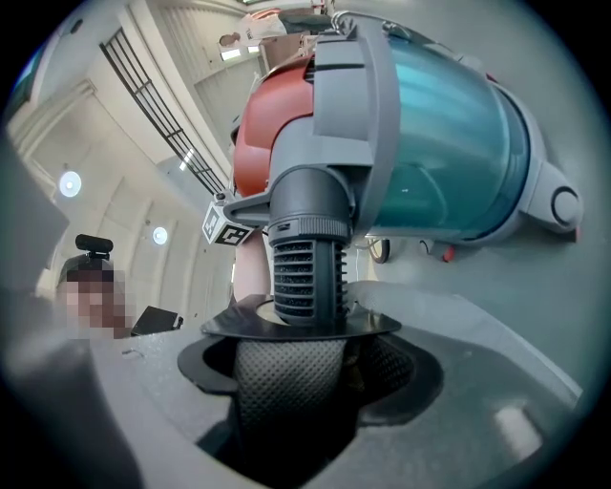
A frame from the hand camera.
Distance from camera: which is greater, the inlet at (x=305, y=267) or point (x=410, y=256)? That's point (x=410, y=256).
